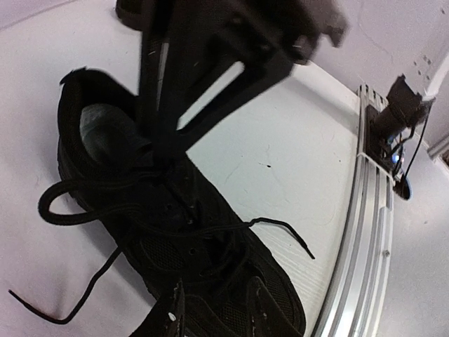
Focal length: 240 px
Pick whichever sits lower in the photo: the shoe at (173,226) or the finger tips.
The finger tips.

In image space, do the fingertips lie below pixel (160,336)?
No.

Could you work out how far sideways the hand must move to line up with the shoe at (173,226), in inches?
Left: 1.0 in.

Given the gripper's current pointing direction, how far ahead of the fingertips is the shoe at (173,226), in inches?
1.7 in.

